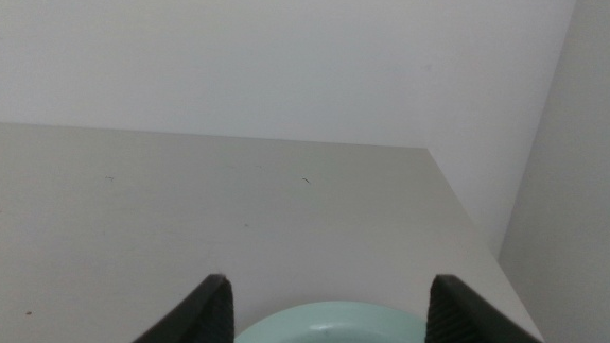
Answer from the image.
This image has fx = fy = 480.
Looking through the camera, point 308,254 is about 421 mm away.
Relative to point 314,217, point 382,140 is further back by 183 mm.
Seen from the camera, of point 234,253 and point 72,172 the further one is point 72,172.
The distance from point 382,140 to point 308,254 is 287 mm.
Seen from the camera, point 421,252 lies at a depth of 438 mm.
Relative to the camera, point 455,57 sits at a depth of 614 mm.
Straight-line distance, point 234,253 to point 314,217: 99 mm.
